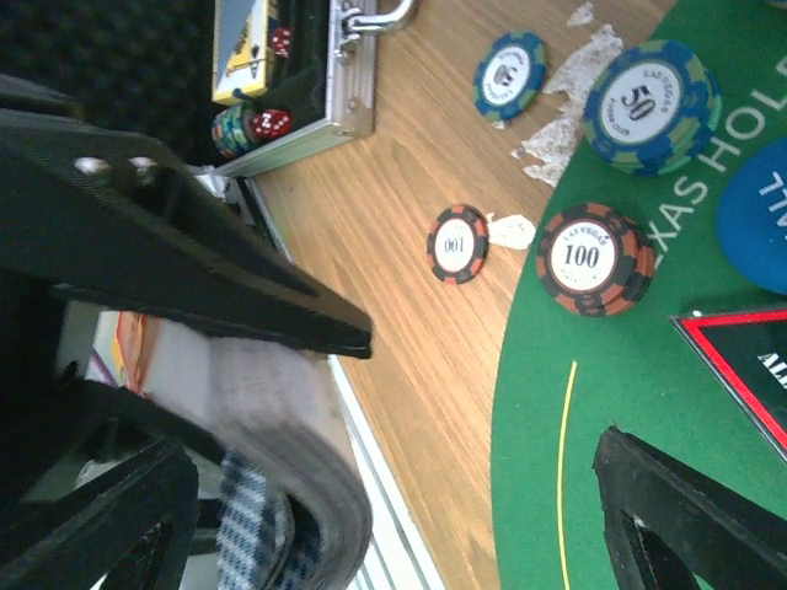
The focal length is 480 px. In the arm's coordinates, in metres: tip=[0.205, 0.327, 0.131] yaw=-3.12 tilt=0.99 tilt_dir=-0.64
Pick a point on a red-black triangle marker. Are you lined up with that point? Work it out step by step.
Red-black triangle marker: at (742, 344)
Where the gripper would land if it went straight down: (397, 462)
Gap right in the picture ≈ 0.031 m
Gap up in the picture ≈ 0.021 m
Picture right, in the arm's axes = (cos(yaw), sin(yaw)) = (cos(-3.12), sin(-3.12)) = (-1.000, -0.022)
Picture up, in the arm's axes = (-sin(yaw), cos(yaw)) = (0.022, -1.000)
Move = gap right · picture right + gap up · picture up = 0.031 · (-1.000, -0.022) + 0.021 · (0.022, -1.000) = (-0.031, -0.022) m
Goal = tip + move = (0.205, 0.327) + (-0.031, -0.022) = (0.174, 0.305) m
Distance to move = √((-0.031)² + (-0.022)²) = 0.038 m
Lined up (within 0.02 m)? 0.038 ≥ 0.02, so no
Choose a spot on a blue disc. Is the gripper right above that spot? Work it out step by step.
Blue disc: at (509, 76)
Where the gripper would land if it went straight down: (397, 462)
Gap right in the picture ≈ -0.053 m, after correcting for the viewing angle (in raw pixels, the point is right of the landing spot)
Gap up in the picture ≈ 0.142 m
Picture right, in the arm's axes = (cos(yaw), sin(yaw)) = (cos(-3.12), sin(-3.12)) = (-1.000, -0.022)
Picture up, in the arm's axes = (-sin(yaw), cos(yaw)) = (0.022, -1.000)
Move = gap right · picture right + gap up · picture up = -0.053 · (-1.000, -0.022) + 0.142 · (0.022, -1.000) = (0.056, -0.141) m
Goal = tip + move = (0.205, 0.327) + (0.056, -0.141) = (0.261, 0.186) m
Distance to move = √(0.056² + (-0.141)²) = 0.152 m
Lined up (within 0.02 m)? 0.152 ≥ 0.02, so no
